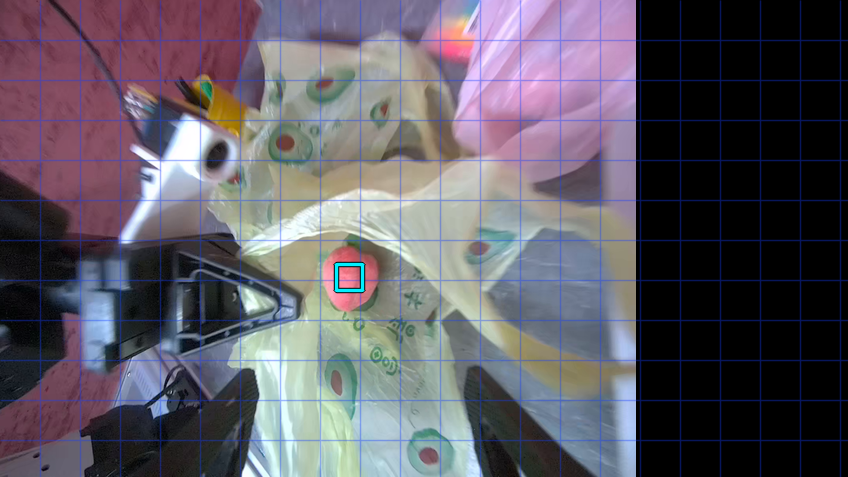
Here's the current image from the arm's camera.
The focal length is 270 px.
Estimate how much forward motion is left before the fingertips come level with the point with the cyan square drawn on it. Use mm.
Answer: 157 millimetres.
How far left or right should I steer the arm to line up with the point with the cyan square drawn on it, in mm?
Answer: Left 9 millimetres.
